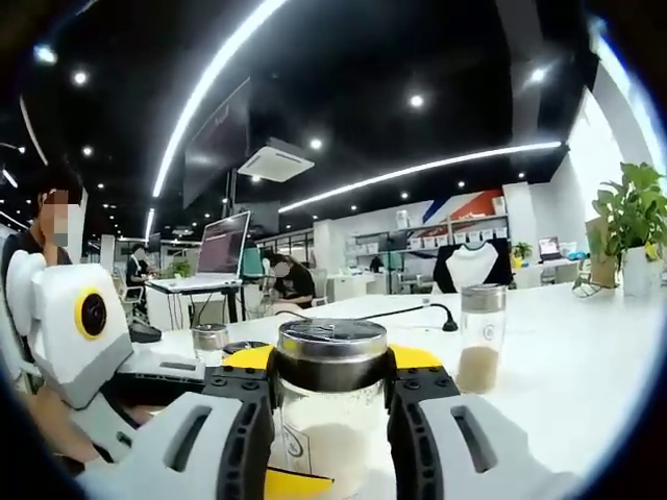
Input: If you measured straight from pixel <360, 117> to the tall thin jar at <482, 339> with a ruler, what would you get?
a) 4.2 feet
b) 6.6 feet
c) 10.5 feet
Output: c) 10.5 feet
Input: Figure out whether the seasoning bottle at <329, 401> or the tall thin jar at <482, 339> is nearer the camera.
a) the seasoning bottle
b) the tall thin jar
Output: a) the seasoning bottle
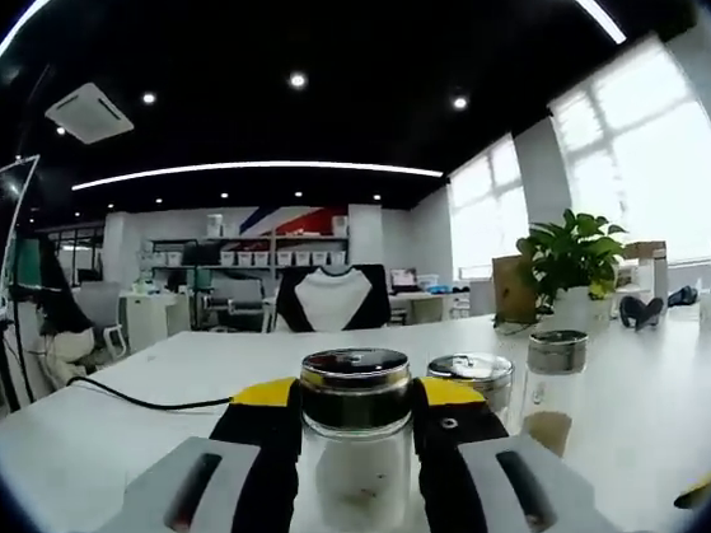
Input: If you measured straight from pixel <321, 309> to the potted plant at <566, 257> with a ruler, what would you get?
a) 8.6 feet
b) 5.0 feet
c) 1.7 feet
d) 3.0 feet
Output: d) 3.0 feet
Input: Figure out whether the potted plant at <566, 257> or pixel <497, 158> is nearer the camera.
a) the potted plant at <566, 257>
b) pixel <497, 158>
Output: a) the potted plant at <566, 257>
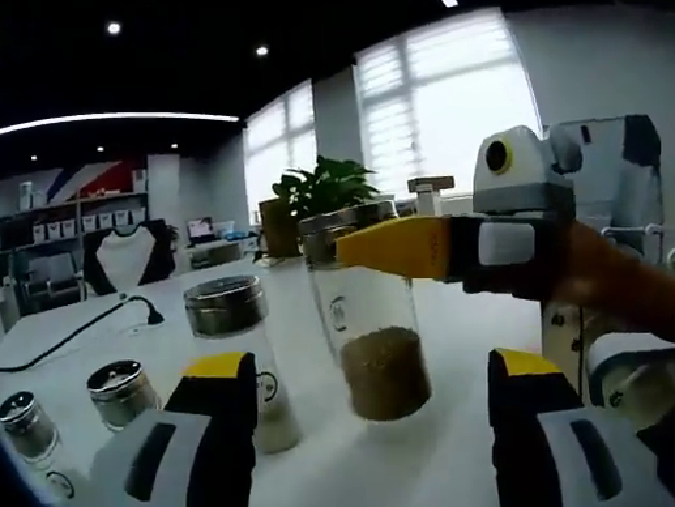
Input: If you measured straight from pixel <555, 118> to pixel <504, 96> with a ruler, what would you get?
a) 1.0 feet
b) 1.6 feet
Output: b) 1.6 feet
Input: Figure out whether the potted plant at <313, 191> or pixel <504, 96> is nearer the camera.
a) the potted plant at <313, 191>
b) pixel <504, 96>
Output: a) the potted plant at <313, 191>
